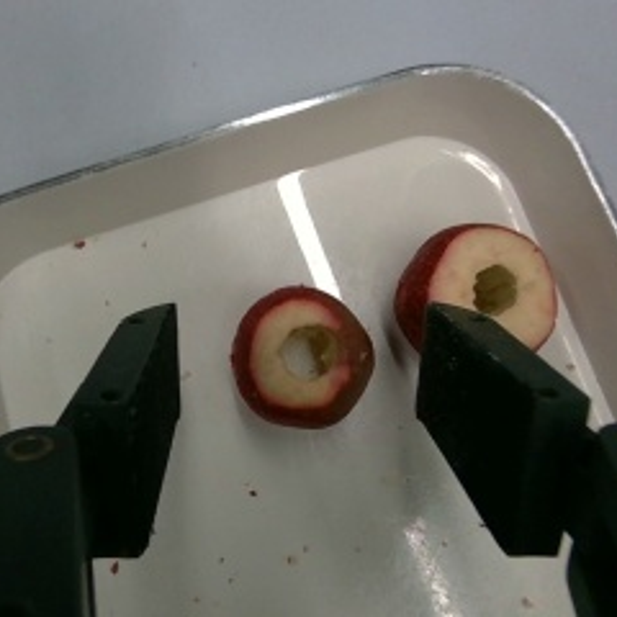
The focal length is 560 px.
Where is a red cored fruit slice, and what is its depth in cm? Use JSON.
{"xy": [302, 345], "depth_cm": 11.9}
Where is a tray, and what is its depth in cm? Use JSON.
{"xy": [317, 523], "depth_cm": 12.0}
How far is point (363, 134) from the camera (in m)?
0.134
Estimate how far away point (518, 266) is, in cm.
10.9
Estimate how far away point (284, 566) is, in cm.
11.8
